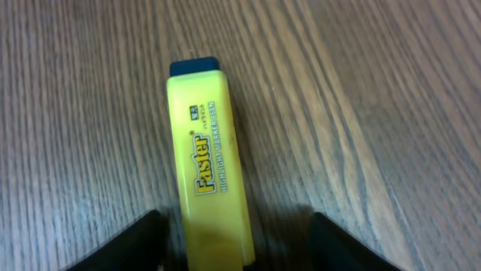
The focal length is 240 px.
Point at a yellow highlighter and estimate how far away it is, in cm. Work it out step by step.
Location: (207, 162)
Endpoints: (176, 169), (239, 161)
Size in pixels = √((239 − 176)² + (169 − 161)²) = 64 px
True size ≈ 2.3 cm
Distance = focal length × true size / size in pixels = 240 × 2.3 / 64 = 8.6 cm
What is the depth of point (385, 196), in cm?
10.3
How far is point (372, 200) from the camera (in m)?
0.103
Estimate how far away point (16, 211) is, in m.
0.102
